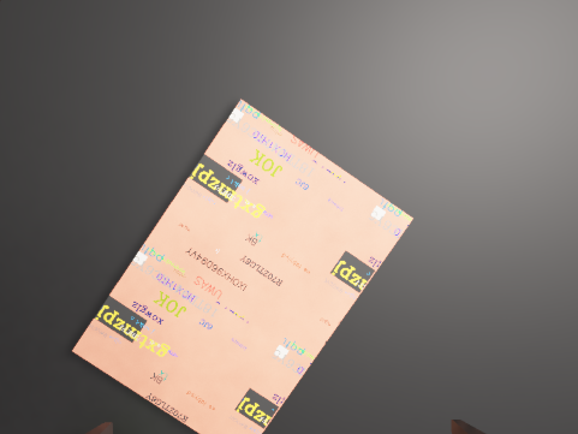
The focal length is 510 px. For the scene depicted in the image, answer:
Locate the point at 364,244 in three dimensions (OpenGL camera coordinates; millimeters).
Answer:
(56, -20, -374)

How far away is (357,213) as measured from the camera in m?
0.372

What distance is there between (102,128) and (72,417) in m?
0.222

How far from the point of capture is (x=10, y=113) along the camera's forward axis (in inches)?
14.17

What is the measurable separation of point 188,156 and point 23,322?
6.96 inches

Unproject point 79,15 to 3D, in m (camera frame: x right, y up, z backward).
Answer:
(-0.151, 0.146, -0.357)

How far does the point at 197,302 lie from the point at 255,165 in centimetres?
10.9

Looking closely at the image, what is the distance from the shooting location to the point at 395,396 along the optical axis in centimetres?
39.6

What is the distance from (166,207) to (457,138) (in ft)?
0.729

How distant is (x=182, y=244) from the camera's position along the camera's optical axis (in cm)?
36.7

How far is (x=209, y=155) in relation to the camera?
36.2 cm

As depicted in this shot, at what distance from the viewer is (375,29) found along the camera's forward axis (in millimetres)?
370

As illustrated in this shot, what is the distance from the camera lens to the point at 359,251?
37.5cm

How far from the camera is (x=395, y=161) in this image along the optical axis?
0.379 m
